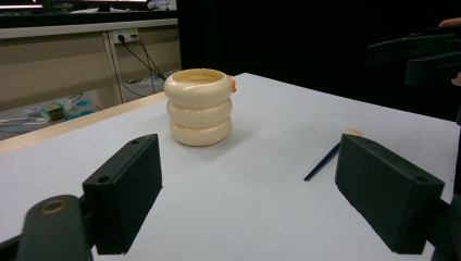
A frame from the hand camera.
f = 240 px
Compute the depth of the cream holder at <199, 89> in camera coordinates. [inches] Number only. 12.6
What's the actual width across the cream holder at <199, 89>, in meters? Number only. 0.098
